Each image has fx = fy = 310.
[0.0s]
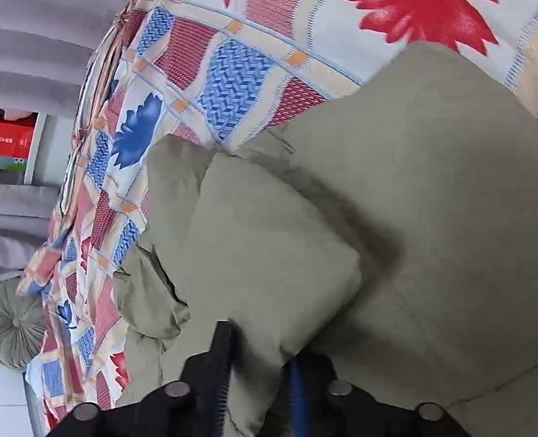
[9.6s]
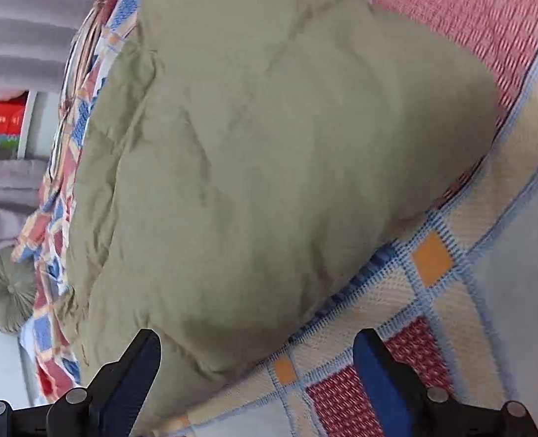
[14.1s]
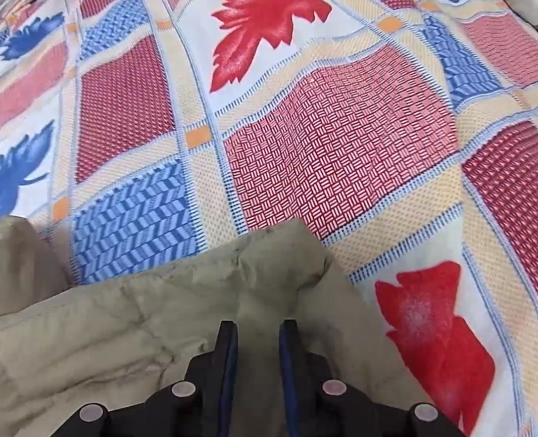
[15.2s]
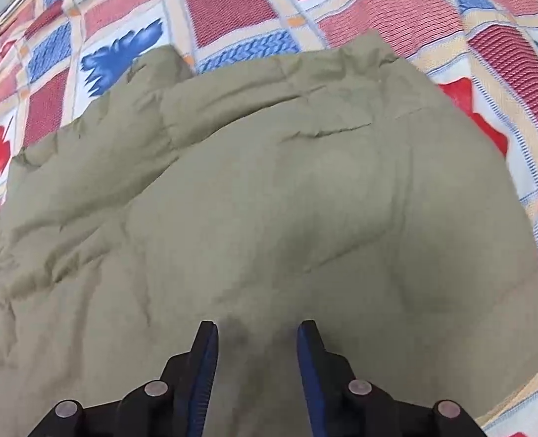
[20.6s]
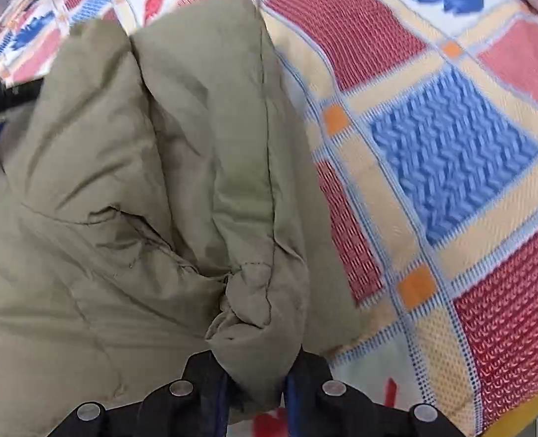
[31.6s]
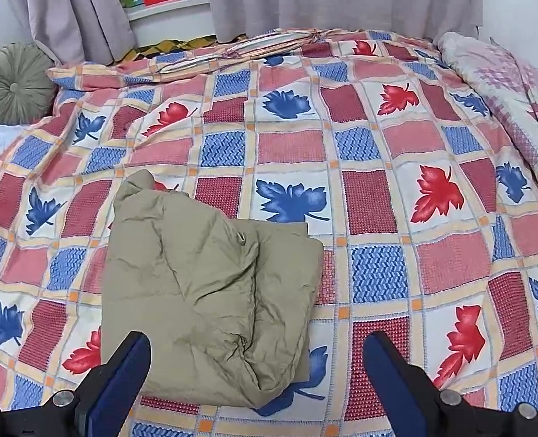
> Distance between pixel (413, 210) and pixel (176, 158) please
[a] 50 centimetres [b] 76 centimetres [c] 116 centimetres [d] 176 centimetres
[a] 50 centimetres
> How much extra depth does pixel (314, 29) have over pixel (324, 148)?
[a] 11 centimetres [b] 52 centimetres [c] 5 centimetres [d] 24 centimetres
[d] 24 centimetres
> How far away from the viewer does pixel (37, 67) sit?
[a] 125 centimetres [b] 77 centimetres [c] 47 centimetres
[b] 77 centimetres
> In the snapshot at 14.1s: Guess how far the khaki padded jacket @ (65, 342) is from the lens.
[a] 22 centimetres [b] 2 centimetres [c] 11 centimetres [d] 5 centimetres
[c] 11 centimetres
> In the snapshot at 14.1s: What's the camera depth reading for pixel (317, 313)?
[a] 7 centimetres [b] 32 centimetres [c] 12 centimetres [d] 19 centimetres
[c] 12 centimetres
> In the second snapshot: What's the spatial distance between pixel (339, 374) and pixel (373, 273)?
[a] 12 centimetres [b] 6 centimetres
[b] 6 centimetres
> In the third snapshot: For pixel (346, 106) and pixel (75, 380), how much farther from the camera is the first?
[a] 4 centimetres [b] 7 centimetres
[b] 7 centimetres
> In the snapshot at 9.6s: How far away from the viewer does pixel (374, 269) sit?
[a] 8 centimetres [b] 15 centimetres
[b] 15 centimetres
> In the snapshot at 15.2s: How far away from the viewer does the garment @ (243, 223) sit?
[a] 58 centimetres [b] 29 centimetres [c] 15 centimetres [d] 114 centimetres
[c] 15 centimetres
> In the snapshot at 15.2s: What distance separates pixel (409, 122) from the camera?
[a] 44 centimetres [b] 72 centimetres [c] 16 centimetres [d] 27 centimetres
[c] 16 centimetres
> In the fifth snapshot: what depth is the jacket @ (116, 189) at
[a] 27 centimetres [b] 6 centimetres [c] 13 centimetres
[c] 13 centimetres
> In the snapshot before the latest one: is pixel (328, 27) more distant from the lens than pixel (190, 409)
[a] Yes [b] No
[a] Yes
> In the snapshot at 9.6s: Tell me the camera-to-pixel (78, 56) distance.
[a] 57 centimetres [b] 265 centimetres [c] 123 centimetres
[a] 57 centimetres
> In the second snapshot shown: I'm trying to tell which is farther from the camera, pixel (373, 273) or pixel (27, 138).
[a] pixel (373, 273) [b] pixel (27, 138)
[b] pixel (27, 138)
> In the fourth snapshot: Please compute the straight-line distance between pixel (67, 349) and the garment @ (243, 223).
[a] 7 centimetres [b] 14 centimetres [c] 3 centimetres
[b] 14 centimetres
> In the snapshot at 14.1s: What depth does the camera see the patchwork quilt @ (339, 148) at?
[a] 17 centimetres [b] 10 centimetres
[a] 17 centimetres
